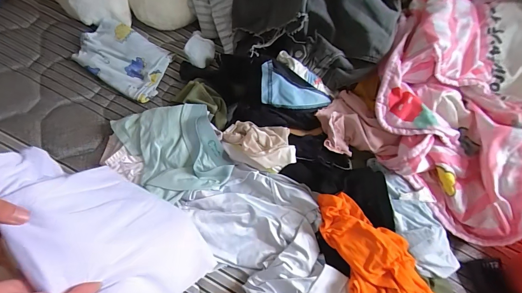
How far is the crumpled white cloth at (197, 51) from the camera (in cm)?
68.7
